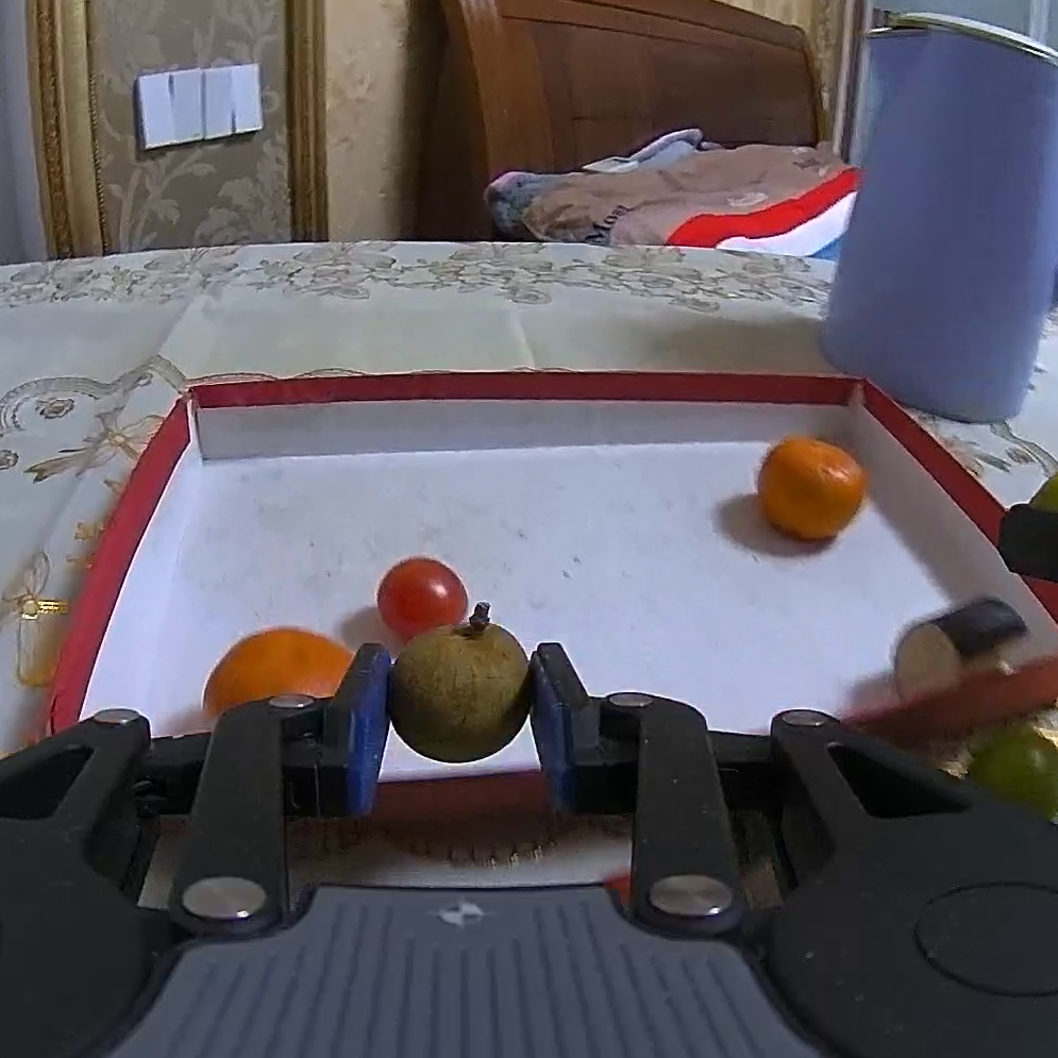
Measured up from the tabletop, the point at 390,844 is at 0.0 inches.
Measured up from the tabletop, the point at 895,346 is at 1.1 inches.
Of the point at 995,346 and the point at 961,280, the point at 995,346 is lower.
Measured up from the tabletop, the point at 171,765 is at 3.8 inches.
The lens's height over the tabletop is 7.0 inches.
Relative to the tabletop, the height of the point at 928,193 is 4.7 inches.
